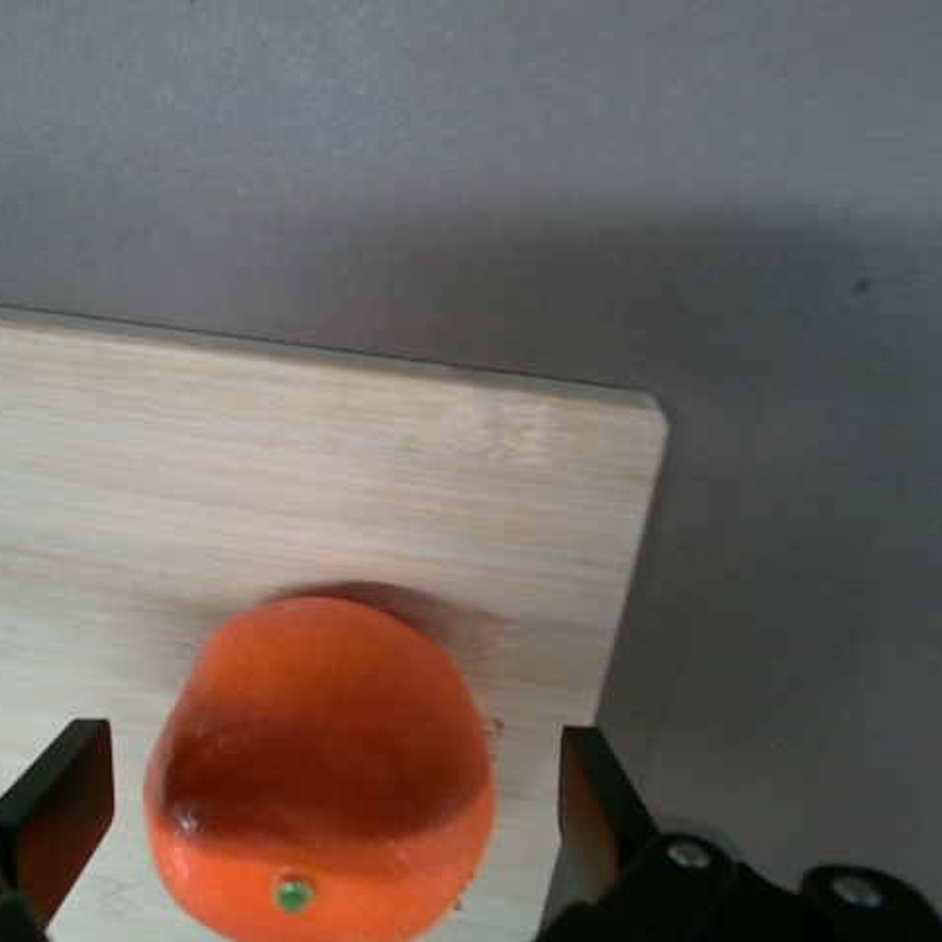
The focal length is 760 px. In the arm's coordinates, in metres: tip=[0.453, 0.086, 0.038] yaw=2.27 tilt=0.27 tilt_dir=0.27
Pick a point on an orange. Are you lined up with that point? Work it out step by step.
Orange: at (322, 776)
Going straight down, the gripper lands at: (337, 767)
Gap right in the image ≈ 0.002 m
Gap up in the image ≈ 0.017 m
Image right, in the arm's axes = (cos(yaw), sin(yaw)) = (cos(2.27), sin(2.27)) = (-0.644, 0.765)
Image up, in the arm's axes = (-sin(yaw), cos(yaw)) = (-0.765, -0.644)
Move = gap right * image right + gap up * image up = 0.002 * (-0.644, 0.765) + 0.017 * (-0.765, -0.644) = (-0.014, -0.009) m
Target = tip + move = (0.453, 0.086) + (-0.014, -0.009) = (0.439, 0.077) m
Length of the move = sqrt((-0.014)^2 + (-0.009)^2) = 0.017 m
Lined up (within 0.02 m)? 0.017 < 0.02, so yes
